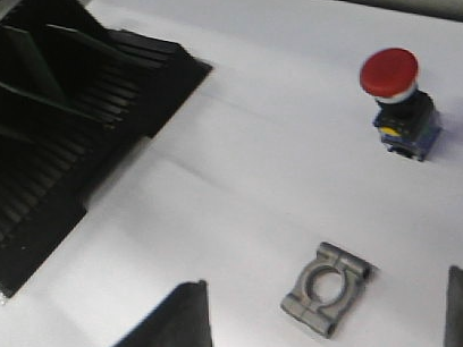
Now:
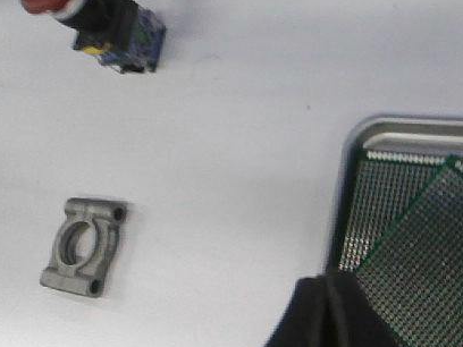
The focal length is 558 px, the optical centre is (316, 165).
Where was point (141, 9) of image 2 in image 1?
[434, 110]
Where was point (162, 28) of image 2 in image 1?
[439, 128]
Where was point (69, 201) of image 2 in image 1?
[323, 244]
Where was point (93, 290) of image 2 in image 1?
[328, 332]
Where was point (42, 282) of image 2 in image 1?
[282, 306]
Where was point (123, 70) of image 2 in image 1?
[392, 149]
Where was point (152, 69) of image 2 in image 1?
[421, 159]
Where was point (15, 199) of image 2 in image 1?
[264, 221]
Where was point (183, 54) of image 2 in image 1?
[454, 157]
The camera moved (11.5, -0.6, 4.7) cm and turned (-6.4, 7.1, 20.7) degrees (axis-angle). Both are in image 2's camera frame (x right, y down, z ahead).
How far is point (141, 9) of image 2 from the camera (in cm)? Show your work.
Same point in image 1: (434, 110)
Lens distortion: small
Without the rotation = (434, 110) rotated by (6.4, -7.1, -20.7) degrees = (328, 22)
Shift in x = 328 − 141 = 187 px
Pixels from centre = 328 − 316 = 12 px
Depth = (focal length × move right − pixels from centre × move ahead) ÷ shift = (558 × 11.5 − 12 × 4.7) ÷ 187 = (6417 − 56.4) ÷ 187 = 6360.6 ÷ 187 = 34.0 cm
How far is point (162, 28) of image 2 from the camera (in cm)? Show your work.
Same point in image 1: (439, 128)
Lens distortion: small
Without the rotation = (439, 128) rotated by (6.4, -7.1, -20.7) degrees = (339, 38)
Shift in x = 339 − 162 = 177 px
Pixels from centre = 339 − 316 = 23 px
Depth = (focal length × move right − pixels from centre × move ahead) ÷ shift = (558 × 11.5 − 23 × 4.7) ÷ 177 = (6417 − 108.1) ÷ 177 = 6308.9 ÷ 177 = 35.6 cm
